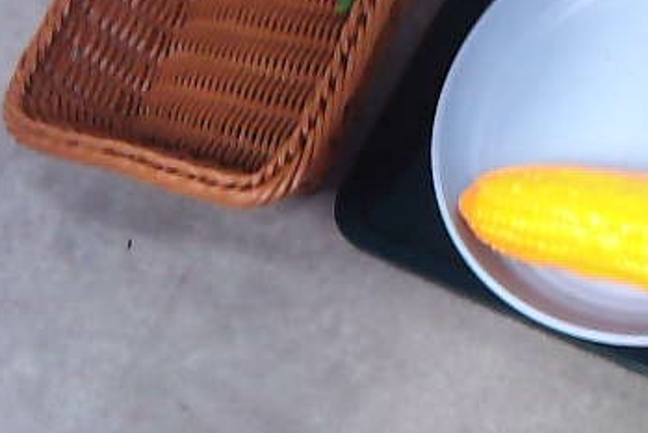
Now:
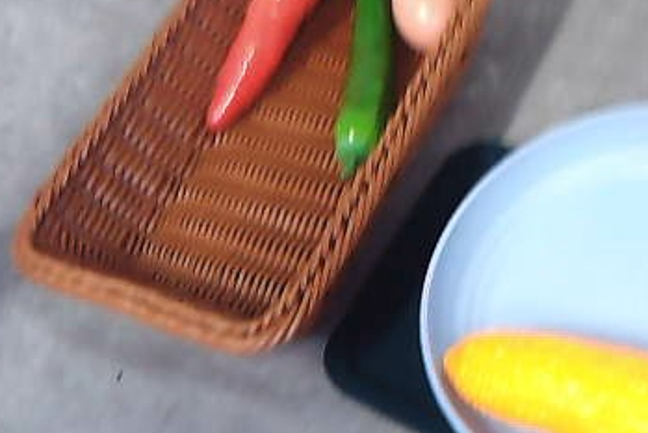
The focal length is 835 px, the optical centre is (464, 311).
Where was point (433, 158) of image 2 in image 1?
out of view
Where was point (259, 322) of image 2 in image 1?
[262, 173]
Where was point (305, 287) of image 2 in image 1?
[307, 133]
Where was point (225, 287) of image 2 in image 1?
[227, 142]
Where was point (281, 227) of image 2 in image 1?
[280, 76]
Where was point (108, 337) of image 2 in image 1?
[114, 205]
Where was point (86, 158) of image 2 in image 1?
[68, 15]
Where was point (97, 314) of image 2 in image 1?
[100, 183]
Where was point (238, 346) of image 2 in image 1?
[242, 198]
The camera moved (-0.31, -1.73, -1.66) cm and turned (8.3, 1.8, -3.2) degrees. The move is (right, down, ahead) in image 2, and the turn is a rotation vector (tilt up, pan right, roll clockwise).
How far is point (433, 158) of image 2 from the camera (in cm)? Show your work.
Same point in image 1: out of view, so can't triangulate
Depth ≈ 48.2 cm
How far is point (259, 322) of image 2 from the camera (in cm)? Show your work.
Same point in image 1: (262, 173)
Lens distortion: small
With the camera's turn undone = (262, 173) rotated by (-8.3, -1.8, 3.2) degrees = (242, 283)
Shift in y = 283 - 322 = -39 px
Pixels from centre = 283 - 311 = -28 px
Depth = (focal length × move down - pixels from centre × move ahead) / shift = (835 × (-1.73) - (-28) × (-1.66)) / (-39) = (-1444.55 - 46.48) / (-39) = -1491.03 / (-39) = 38.2 cm
